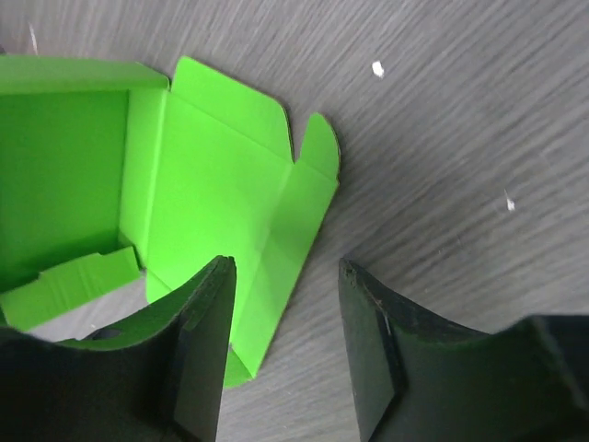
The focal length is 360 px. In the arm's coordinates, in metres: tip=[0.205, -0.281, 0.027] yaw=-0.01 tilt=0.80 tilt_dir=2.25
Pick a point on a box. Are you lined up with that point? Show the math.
Box: at (133, 174)
Where the gripper would land if lowered vertically: (303, 257)
Gap right in the image ≈ -0.113 m
Gap up in the image ≈ 0.027 m
Image right, in the arm's axes = (cos(yaw), sin(yaw)) = (cos(-0.01), sin(-0.01)) = (1.000, -0.010)
Image up, in the arm's axes = (-sin(yaw), cos(yaw)) = (0.010, 1.000)
Move = gap right × image right + gap up × image up = -0.113 × (1.000, -0.010) + 0.027 × (0.010, 1.000) = (-0.113, 0.028) m
New position = tip + move = (0.205, -0.281) + (-0.113, 0.028) = (0.092, -0.253) m
Distance to move = √((-0.113)² + 0.028²) = 0.116 m
Lined up (within 0.02 m)? 0.116 ≥ 0.02, so no
